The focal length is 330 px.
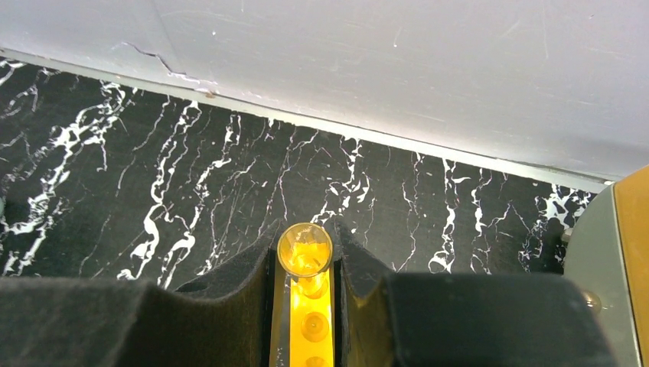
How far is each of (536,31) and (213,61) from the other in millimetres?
337

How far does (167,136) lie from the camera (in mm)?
415

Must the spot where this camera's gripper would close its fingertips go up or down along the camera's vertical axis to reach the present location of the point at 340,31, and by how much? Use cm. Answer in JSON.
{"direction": "up", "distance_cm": 16.6}

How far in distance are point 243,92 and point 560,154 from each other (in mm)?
407

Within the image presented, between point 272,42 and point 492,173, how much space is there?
0.303 metres

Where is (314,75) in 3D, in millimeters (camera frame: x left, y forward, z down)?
(13, 380, -128)

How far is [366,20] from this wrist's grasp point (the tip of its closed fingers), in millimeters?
227

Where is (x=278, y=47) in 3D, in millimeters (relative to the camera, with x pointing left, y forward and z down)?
(49, 354, -150)

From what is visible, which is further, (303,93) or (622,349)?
(303,93)

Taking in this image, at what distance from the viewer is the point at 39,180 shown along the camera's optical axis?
15.24 inches

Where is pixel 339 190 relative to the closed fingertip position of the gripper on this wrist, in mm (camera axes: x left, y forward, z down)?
(-25, 247, -13)

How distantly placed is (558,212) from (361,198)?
23.8cm

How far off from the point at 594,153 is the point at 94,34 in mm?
623

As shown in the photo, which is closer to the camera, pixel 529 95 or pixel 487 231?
pixel 529 95

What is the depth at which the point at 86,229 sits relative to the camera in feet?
1.209

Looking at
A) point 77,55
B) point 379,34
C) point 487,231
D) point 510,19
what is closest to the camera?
point 510,19

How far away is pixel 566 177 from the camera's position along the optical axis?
41.2 centimetres

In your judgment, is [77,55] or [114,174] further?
[77,55]

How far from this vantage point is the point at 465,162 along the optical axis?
1.363 feet

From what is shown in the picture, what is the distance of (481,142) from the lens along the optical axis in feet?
1.346

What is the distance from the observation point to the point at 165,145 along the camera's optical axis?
1.345ft

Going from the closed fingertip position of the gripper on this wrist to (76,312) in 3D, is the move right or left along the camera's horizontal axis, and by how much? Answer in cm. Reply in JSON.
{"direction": "left", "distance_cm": 1.6}

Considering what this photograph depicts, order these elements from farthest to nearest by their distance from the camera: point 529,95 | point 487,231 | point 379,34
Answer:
point 487,231 → point 529,95 → point 379,34

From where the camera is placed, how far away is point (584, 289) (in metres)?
0.311

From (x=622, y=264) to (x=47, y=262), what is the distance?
557 millimetres

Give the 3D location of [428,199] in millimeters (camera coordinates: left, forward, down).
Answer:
(-123, 396, 15)

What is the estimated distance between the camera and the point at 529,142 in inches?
15.61
